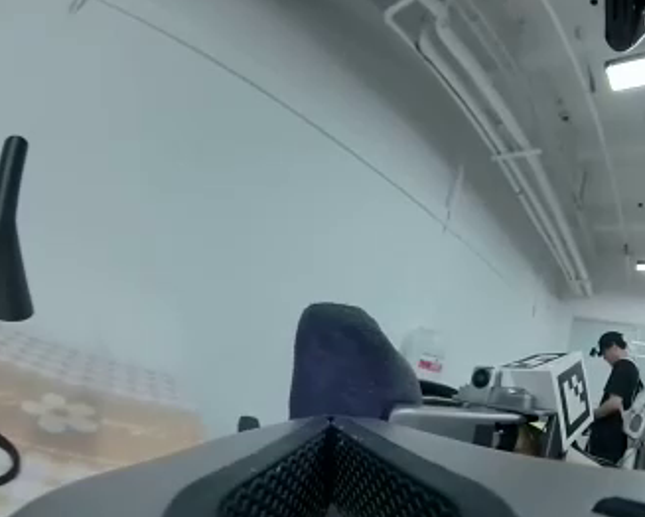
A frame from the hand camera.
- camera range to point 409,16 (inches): 50.6
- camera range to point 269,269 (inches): 52.9
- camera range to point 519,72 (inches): 61.2
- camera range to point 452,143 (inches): 81.1
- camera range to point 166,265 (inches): 43.7
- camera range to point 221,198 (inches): 48.3
